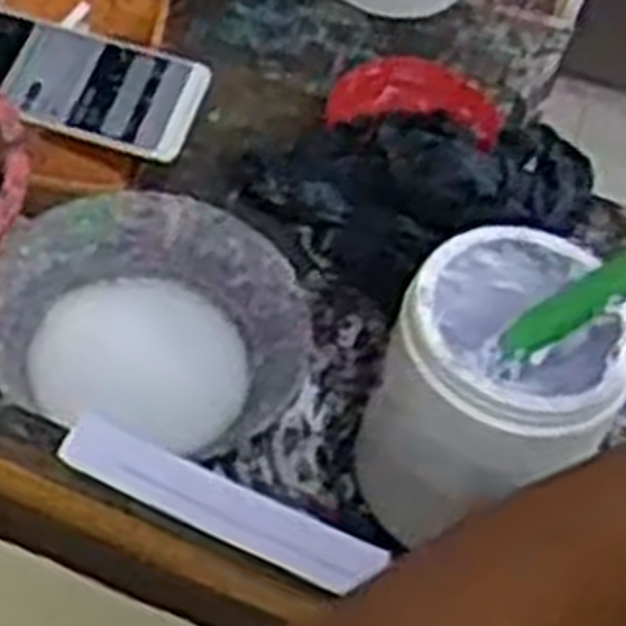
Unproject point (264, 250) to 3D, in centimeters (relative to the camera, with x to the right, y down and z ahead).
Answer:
(-2.4, -3.1, 75.2)

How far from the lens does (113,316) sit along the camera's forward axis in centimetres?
76.2

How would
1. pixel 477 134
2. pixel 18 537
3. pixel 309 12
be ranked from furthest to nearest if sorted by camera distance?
pixel 309 12, pixel 477 134, pixel 18 537

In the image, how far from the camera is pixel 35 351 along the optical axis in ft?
2.468

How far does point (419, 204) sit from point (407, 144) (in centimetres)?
4.2

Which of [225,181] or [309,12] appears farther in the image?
[309,12]

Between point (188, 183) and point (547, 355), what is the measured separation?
0.728 feet

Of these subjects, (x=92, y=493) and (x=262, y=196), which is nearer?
(x=92, y=493)

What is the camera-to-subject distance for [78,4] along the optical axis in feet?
2.866

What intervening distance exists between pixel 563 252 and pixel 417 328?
3.38 inches

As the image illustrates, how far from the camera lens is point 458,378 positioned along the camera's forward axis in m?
0.627

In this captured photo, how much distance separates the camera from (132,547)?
55.1 cm

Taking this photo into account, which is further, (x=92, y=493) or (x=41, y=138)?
(x=41, y=138)

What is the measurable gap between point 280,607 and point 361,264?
28.2 centimetres

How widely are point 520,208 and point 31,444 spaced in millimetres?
335

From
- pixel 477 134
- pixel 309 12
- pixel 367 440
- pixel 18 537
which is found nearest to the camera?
pixel 18 537

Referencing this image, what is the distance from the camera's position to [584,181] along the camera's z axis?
2.743 feet

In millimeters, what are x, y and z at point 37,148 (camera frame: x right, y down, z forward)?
(-150, -89, 800)

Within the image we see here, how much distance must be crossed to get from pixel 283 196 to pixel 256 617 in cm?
31.7

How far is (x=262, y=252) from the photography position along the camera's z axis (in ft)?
2.468

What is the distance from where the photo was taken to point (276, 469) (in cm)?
75.0

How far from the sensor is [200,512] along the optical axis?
56.3cm

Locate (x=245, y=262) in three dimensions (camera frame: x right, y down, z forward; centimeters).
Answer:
(-3.4, -2.5, 75.4)
